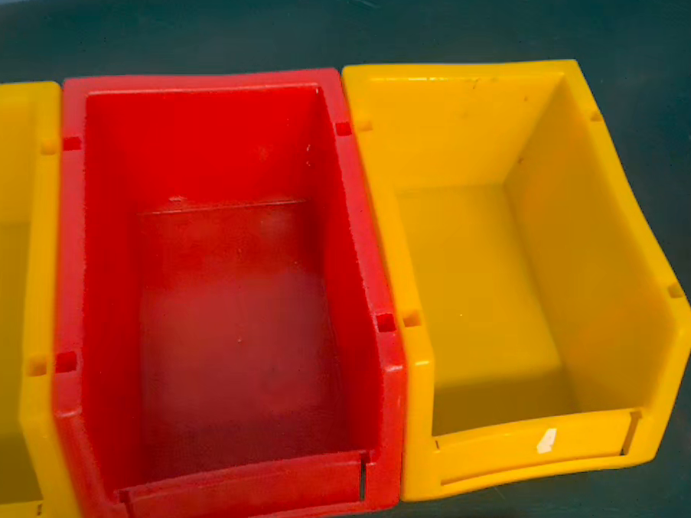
- If the camera pans steadily, which direction, left or right, makes the bins seen at 199,89 drop out of view soonest?
- Right
- The yellow bin seen at 589,246 would linger in the frame longest under a pan in which direction, right or left?
- Right
